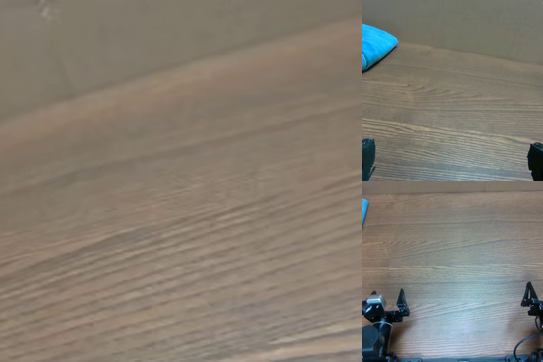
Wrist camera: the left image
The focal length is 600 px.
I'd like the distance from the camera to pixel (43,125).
About 604 millimeters.

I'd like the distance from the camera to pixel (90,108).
About 606 millimeters.

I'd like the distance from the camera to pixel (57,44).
About 607 millimeters.

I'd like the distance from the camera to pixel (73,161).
About 526 millimeters.

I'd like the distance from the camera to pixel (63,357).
About 342 millimeters.

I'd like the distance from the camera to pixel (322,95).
About 501 millimeters.

